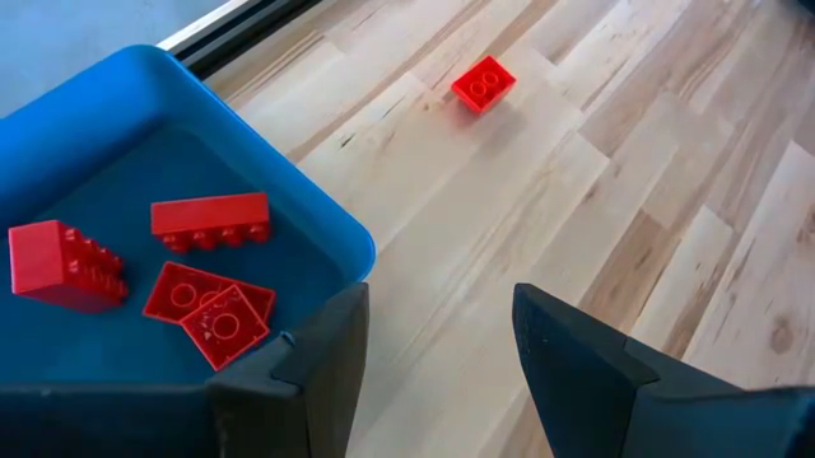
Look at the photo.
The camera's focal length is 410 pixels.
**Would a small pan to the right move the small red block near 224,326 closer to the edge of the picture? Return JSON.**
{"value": "yes"}

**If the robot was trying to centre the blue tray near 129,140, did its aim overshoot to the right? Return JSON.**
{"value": "yes"}

